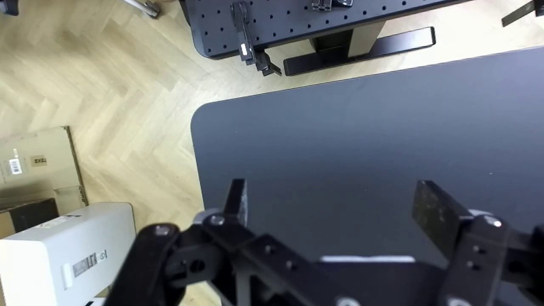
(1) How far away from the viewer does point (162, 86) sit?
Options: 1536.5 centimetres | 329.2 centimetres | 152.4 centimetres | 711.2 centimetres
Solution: 152.4 centimetres
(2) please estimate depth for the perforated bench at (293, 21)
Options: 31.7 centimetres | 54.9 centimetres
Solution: 54.9 centimetres
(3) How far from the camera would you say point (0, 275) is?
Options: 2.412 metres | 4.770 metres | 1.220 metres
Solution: 1.220 metres
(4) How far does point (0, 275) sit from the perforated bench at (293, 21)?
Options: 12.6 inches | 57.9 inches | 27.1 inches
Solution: 57.9 inches
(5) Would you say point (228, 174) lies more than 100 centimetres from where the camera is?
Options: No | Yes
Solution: No
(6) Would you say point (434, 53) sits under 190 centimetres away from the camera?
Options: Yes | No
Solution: Yes
